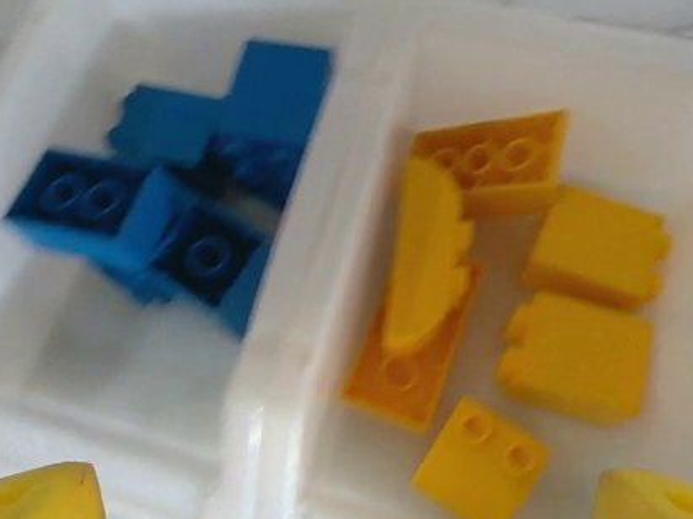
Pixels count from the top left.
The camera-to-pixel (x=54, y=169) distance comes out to 229 mm.
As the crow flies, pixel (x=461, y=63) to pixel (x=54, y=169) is 144 mm.
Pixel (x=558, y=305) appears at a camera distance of 219 mm.
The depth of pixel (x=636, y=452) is 216 mm.
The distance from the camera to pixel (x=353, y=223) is 185 mm.
